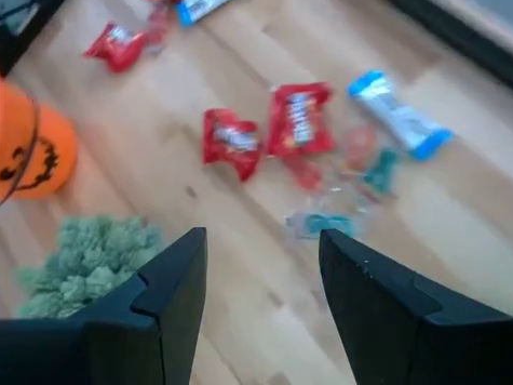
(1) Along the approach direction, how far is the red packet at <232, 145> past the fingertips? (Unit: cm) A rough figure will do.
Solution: 25
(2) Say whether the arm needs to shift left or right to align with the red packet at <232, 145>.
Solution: left
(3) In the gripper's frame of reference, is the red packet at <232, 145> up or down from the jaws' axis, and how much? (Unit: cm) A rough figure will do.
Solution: down 3
